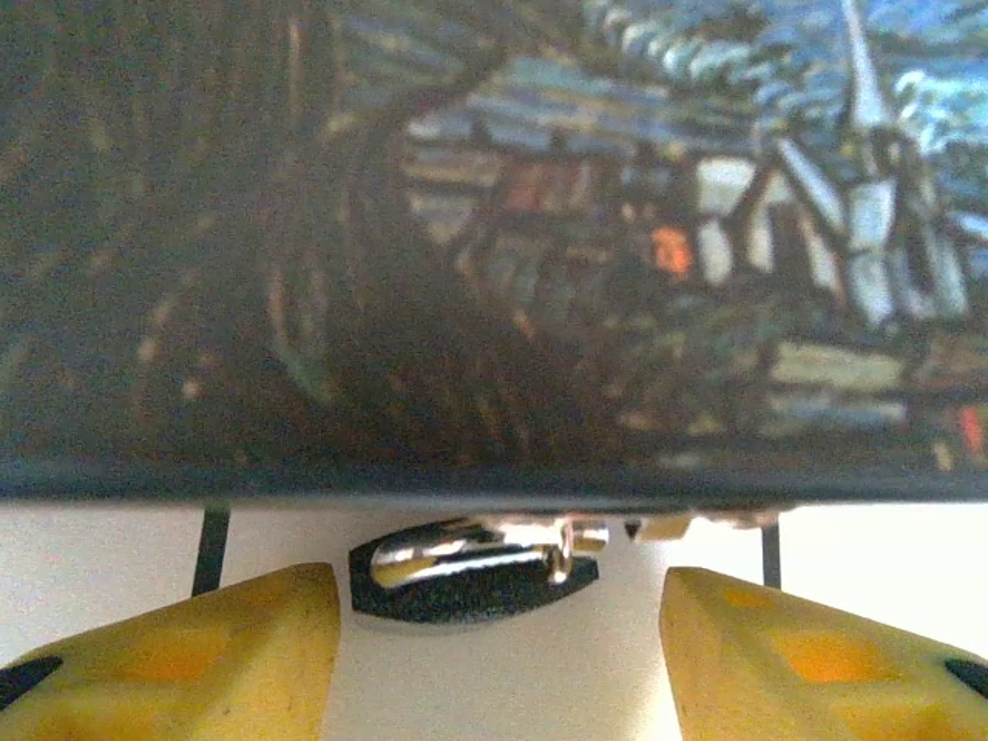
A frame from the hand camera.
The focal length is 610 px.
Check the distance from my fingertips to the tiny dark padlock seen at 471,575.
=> 5 millimetres
